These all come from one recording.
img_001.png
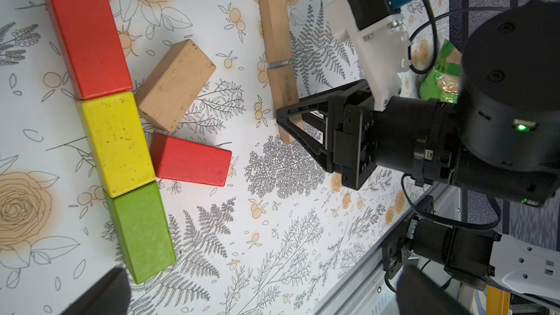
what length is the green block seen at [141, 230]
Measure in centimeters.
6.0 cm.
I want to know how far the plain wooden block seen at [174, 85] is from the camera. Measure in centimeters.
19.4 cm.
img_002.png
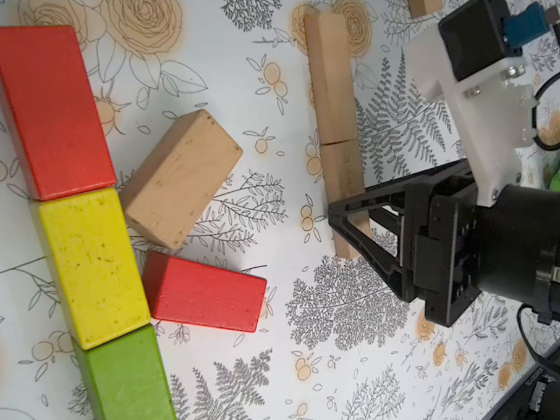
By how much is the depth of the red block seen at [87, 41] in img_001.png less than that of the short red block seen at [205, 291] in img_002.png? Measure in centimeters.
4.6 cm.
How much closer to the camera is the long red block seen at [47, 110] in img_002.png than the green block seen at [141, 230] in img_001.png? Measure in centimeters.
2.7 cm.
